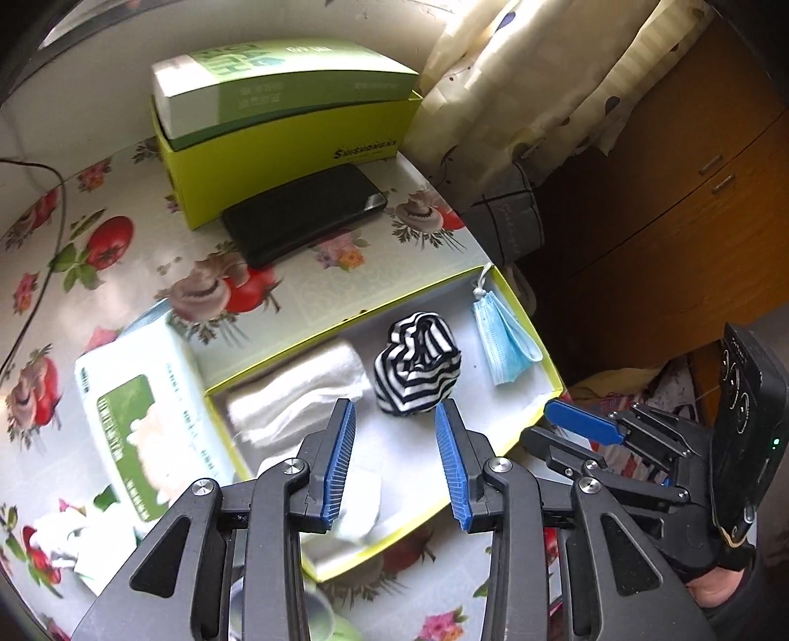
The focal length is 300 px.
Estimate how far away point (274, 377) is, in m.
0.195
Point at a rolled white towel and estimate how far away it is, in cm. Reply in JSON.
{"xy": [296, 395], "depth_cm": 19.7}
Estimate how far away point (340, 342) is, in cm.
22.1
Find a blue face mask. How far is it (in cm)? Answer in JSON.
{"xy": [501, 340], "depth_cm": 27.2}
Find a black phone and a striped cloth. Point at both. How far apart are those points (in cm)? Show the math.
Black phone: at (306, 212), depth ≈ 27.1 cm
Striped cloth: at (417, 365), depth ≈ 22.9 cm
Difference in the image plane ≈ 17.4 cm
Depth difference = 27.1 - 22.9 = 4.2 cm
Distance = sqrt(difference in the image plane^2 + depth difference^2) = sqrt(17.4^2 + 4.2^2) = 17.9 cm
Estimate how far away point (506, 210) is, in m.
0.614
